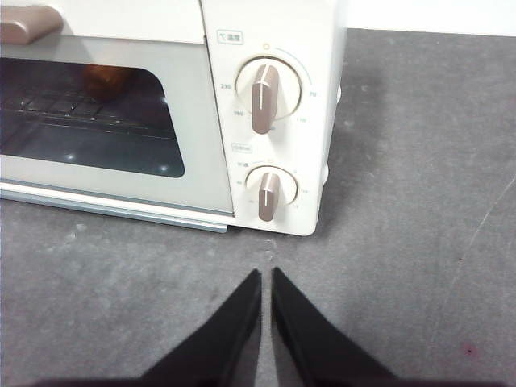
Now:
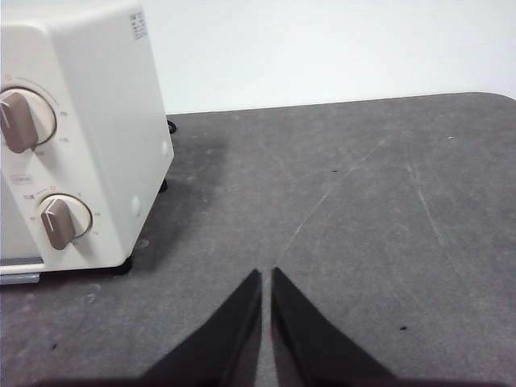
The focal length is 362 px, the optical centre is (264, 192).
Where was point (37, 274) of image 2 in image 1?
[225, 226]
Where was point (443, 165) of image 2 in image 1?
out of view
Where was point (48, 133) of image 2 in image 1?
[288, 110]
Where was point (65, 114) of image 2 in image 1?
[315, 94]
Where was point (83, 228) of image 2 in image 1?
[286, 201]
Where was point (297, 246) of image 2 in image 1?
[484, 242]
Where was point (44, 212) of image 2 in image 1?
[263, 188]
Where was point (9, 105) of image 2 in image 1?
[269, 85]
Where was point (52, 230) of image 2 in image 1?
[265, 205]
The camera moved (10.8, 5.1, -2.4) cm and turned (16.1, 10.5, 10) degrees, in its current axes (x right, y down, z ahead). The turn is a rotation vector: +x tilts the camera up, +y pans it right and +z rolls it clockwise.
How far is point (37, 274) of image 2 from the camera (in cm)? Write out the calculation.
Same point in image 1: (225, 226)
Lens distortion: small
Without the rotation = (225, 226) rotated by (-16.1, -10.5, -10) degrees = (167, 351)
Parallax in x = 167 − 37 = 130 px
Pixels from centre = 167 − 264 = -97 px
Depth = (focal length × move right − pixels from centre × move ahead) ÷ parallax = (362 × 10.8 − (-97) × (-2.4)) ÷ 130 = (3909.6 − 232.8) ÷ 130 = 3676.8 ÷ 130 = 28.3 cm
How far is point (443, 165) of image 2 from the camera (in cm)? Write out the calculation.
Same point in image 1: out of view, so can't triangulate
Estimated depth ≈ 45.3 cm
